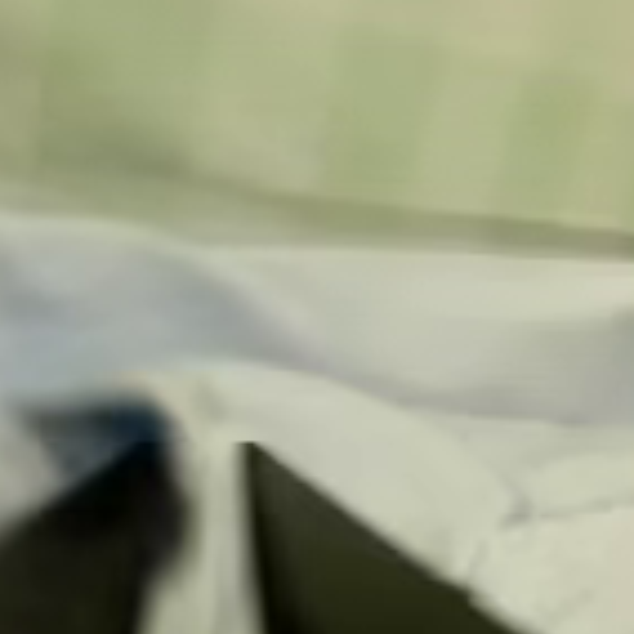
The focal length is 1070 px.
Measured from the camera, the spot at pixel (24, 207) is 7.9 in away.
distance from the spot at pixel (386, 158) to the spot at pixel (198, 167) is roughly 2.3 in
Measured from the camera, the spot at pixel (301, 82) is 9.4 in away.
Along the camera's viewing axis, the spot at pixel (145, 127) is 8.4 in out.
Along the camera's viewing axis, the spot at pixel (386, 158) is 10.6 in out.
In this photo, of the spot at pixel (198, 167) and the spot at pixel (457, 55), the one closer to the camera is the spot at pixel (198, 167).
